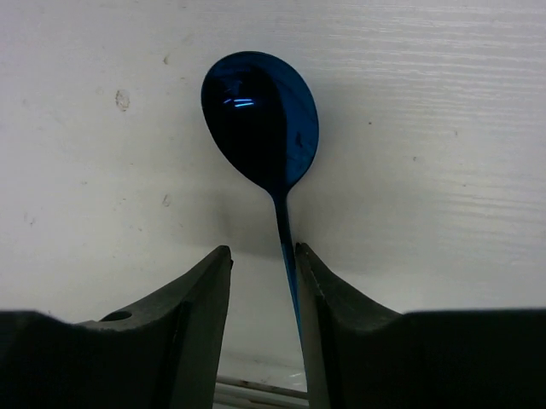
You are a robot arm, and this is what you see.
From the camera's viewpoint, the farther of pixel 308,287 and pixel 167,48 is pixel 167,48.
The difference in camera distance, pixel 66,239 minus pixel 270,245, is 1 inch.
Between pixel 58,276 and pixel 92,135, the object deeper in the scene is pixel 58,276.
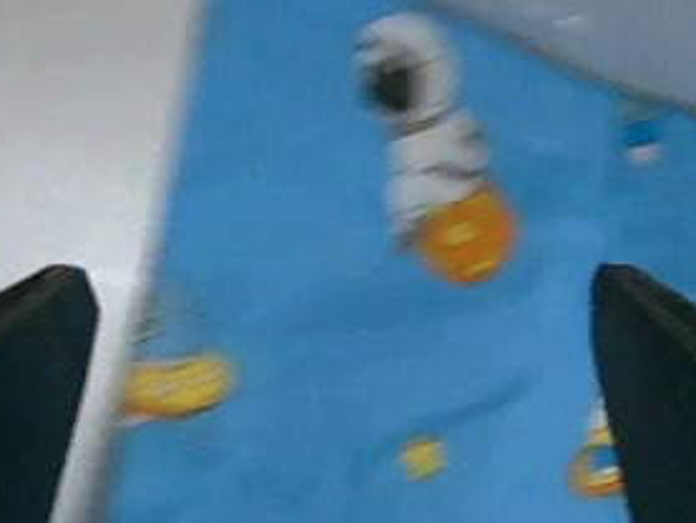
From the camera's viewpoint, the farther of pixel 96,509 and pixel 71,416 is pixel 96,509.
The difference in camera distance, pixel 104,104 minus pixel 672,446, is 5 inches.
Between pixel 453,473 and pixel 46,86, the object deeper in the scene is pixel 453,473.
